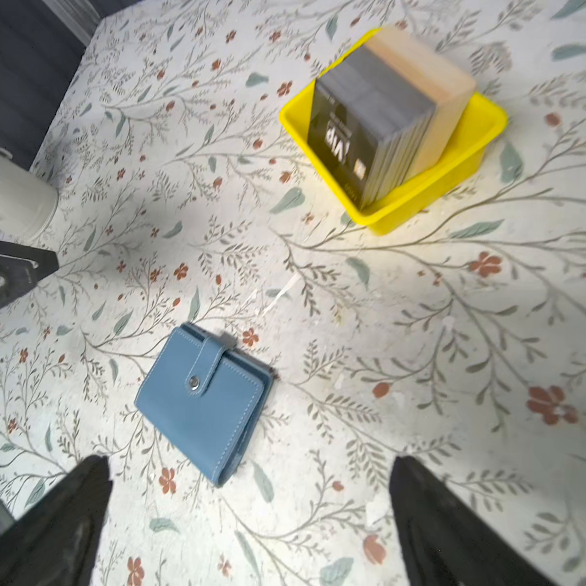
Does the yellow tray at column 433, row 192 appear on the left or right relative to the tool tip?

For the yellow tray at column 433, row 192, it's right.

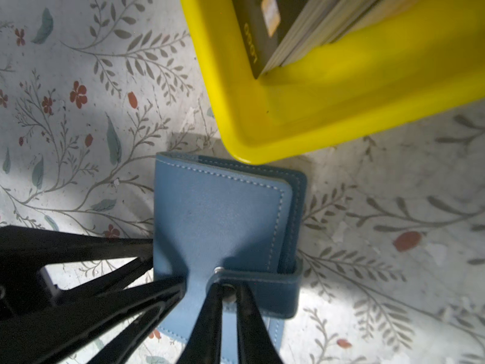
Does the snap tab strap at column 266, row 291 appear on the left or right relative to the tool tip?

For the snap tab strap at column 266, row 291, it's right.

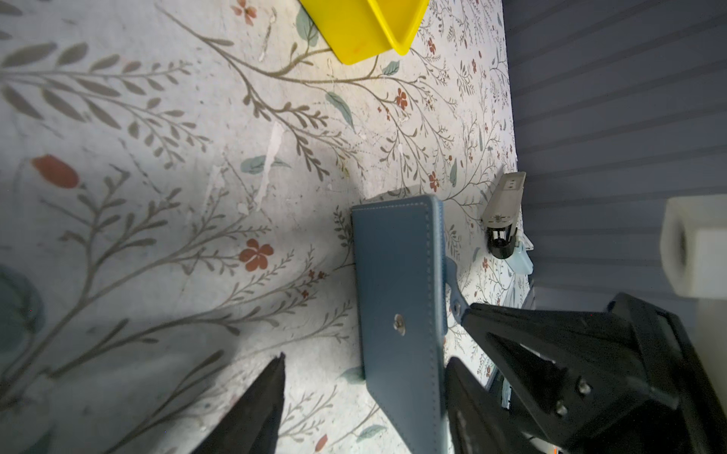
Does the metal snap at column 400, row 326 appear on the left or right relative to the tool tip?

For the metal snap at column 400, row 326, it's right.

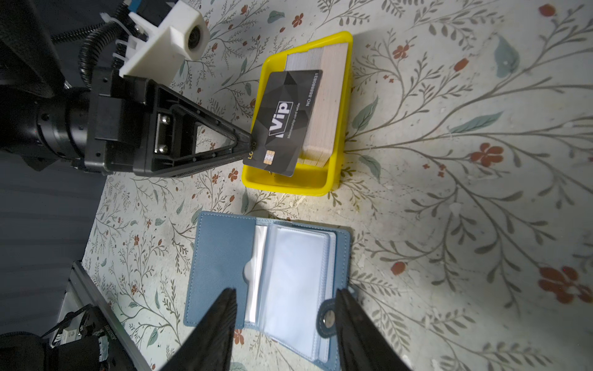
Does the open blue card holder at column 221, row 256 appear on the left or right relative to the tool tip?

For the open blue card holder at column 221, row 256, it's left.

